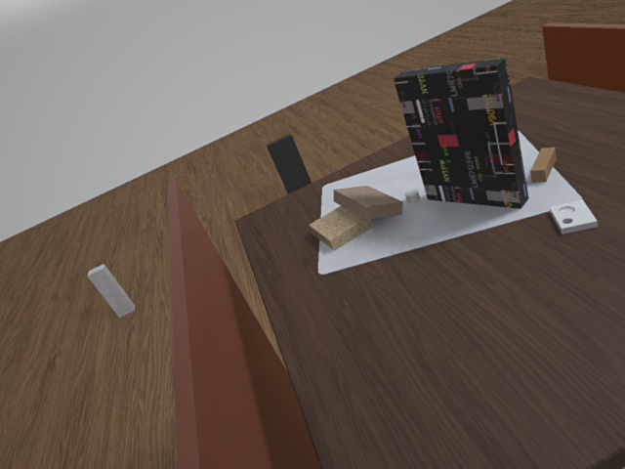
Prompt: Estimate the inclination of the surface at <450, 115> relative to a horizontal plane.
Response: about 90°

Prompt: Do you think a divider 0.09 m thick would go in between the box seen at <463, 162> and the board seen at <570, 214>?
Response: no

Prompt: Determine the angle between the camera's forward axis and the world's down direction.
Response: about 61°

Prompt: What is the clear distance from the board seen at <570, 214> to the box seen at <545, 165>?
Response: about 0.09 m

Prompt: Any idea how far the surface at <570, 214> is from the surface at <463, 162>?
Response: about 0.18 m

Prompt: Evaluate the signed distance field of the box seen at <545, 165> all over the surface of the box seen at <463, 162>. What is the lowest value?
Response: about 0.05 m

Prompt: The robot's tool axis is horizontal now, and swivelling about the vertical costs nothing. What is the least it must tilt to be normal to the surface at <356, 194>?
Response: about 67°

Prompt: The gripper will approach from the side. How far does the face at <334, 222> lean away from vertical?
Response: about 90°

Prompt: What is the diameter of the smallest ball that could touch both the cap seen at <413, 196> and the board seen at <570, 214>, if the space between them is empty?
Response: about 0.24 m

